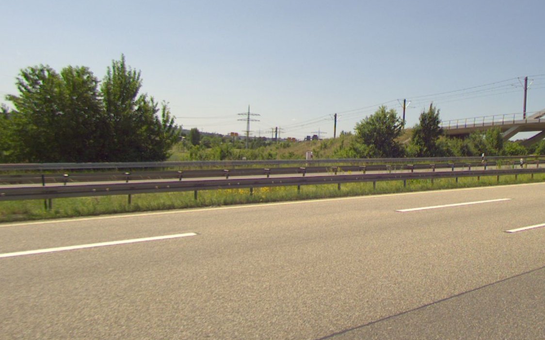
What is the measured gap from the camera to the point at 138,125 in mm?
33801

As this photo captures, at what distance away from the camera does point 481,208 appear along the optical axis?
510 inches

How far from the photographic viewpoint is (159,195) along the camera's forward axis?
637 inches

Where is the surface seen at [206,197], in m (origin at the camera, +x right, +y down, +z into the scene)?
(-2.07, 0.85, 15.97)

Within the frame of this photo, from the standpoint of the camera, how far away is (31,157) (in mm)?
33328

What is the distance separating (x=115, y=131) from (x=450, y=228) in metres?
27.5

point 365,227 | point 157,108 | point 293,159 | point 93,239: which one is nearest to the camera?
point 93,239

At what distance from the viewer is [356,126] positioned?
48309 millimetres

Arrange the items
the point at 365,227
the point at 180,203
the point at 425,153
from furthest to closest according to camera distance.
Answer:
1. the point at 425,153
2. the point at 180,203
3. the point at 365,227

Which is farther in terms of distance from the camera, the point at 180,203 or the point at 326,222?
the point at 180,203

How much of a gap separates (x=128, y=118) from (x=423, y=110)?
32.1 metres

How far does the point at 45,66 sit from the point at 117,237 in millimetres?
26021

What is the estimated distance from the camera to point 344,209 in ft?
43.6

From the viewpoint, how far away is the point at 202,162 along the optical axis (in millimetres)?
33552

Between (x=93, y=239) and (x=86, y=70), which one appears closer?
(x=93, y=239)

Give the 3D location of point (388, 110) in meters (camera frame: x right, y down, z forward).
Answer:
(11.75, -5.80, 47.39)

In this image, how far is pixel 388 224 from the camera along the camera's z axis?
10.2 metres

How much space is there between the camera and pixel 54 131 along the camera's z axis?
30059 millimetres

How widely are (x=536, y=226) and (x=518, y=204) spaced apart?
4.98 m

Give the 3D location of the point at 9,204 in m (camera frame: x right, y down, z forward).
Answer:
(-6.52, 0.80, 12.94)

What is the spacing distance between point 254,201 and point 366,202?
3586 millimetres

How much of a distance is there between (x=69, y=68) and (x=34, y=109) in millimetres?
3139

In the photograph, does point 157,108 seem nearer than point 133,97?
No
